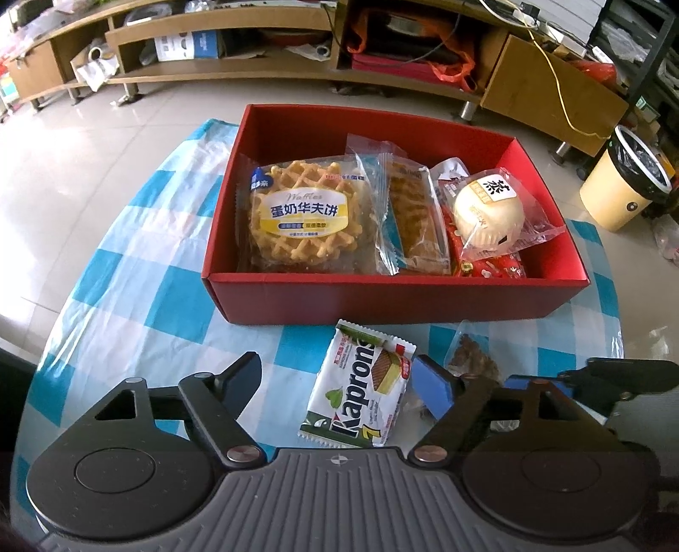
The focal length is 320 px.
closest between point x=317, y=433 and point x=194, y=283:
point x=317, y=433
farther one between point x=283, y=113 and point x=566, y=116:
point x=566, y=116
point x=447, y=339 camera depth:
238 mm
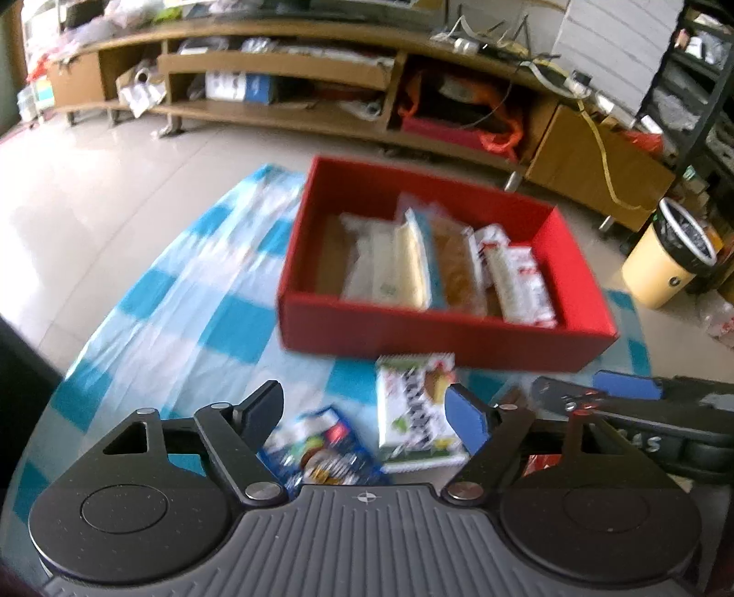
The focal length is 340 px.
closest between point x=489, y=161 and point x=569, y=450:
point x=569, y=450
farther one between point x=494, y=84 and point x=379, y=155:
point x=379, y=155
point x=275, y=147 camera depth:
916 mm
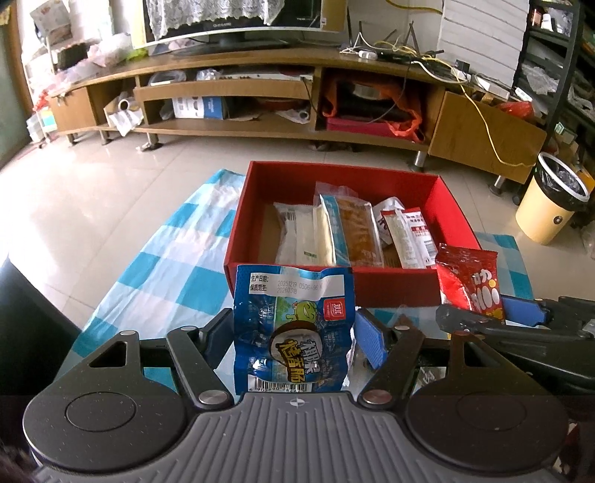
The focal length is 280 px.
closest between point x=80, y=279 and point x=235, y=183:
point x=235, y=183
farther one between point x=94, y=396 and point x=427, y=105:
point x=427, y=105
point x=131, y=415 camera depth:
47 mm
